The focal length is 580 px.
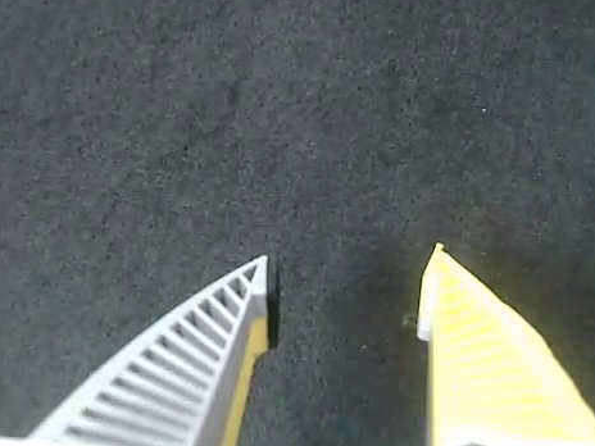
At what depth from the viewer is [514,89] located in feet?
0.503

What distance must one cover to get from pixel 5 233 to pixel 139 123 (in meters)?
0.051

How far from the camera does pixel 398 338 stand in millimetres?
151

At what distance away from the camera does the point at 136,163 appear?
17.0cm

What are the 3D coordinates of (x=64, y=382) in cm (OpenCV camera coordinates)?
(-6.4, 4.4, 16.6)

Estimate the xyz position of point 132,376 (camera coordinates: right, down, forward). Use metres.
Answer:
(-0.026, 0.024, 0.093)

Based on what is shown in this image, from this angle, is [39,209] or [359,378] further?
[39,209]

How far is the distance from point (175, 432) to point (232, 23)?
0.405 feet

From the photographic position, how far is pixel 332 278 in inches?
6.14

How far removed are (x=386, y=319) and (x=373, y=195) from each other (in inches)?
1.29

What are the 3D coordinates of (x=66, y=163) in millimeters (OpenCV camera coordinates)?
(-69, -18, 174)

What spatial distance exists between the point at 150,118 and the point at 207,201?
0.031 m

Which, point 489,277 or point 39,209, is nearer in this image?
point 489,277

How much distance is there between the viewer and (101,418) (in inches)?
3.36

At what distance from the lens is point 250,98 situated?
166mm

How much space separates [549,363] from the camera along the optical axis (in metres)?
0.095

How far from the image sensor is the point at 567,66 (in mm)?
151

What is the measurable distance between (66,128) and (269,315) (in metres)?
0.097

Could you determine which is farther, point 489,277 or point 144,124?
point 144,124

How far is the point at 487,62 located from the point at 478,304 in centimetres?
7.5

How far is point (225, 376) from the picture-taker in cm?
9.7
